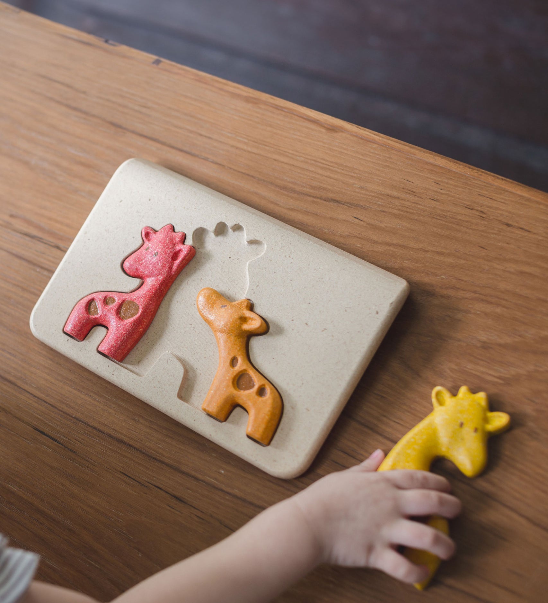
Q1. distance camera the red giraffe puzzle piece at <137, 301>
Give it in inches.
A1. ~18.2 inches

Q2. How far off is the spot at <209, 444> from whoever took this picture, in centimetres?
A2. ~45.1 centimetres

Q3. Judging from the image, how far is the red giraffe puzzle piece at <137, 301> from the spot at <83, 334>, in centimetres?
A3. ~4.2 centimetres

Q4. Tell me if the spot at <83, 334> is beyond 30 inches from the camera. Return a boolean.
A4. false

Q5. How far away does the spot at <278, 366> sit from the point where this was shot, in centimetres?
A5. ~43.9 centimetres

